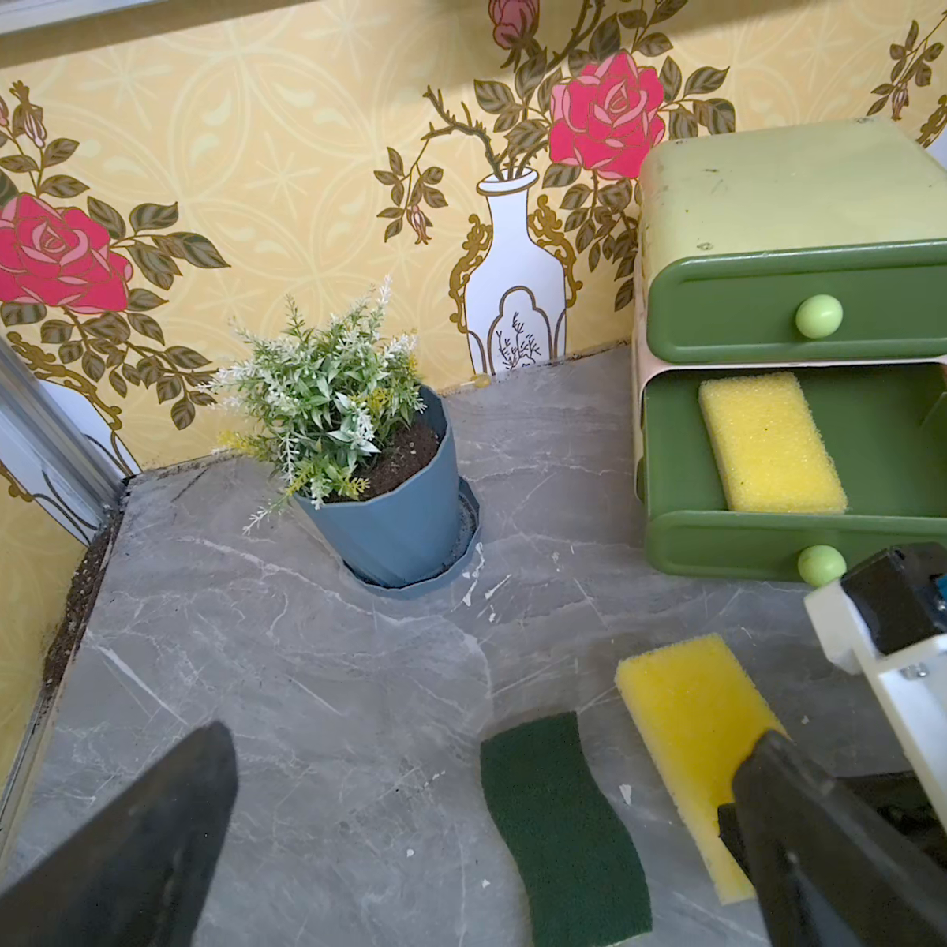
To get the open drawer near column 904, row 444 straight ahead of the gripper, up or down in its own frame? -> down
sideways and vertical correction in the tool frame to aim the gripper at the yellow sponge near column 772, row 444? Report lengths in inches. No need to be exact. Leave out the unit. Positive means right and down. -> (7, 2)
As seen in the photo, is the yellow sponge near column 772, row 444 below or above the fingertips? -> Above
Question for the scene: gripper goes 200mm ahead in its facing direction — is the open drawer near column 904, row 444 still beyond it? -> Yes
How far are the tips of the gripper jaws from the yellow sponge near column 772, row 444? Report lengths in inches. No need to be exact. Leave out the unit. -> 12
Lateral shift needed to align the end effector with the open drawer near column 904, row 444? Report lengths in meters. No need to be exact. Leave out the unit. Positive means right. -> 0.28
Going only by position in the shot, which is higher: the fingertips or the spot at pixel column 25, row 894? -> The fingertips
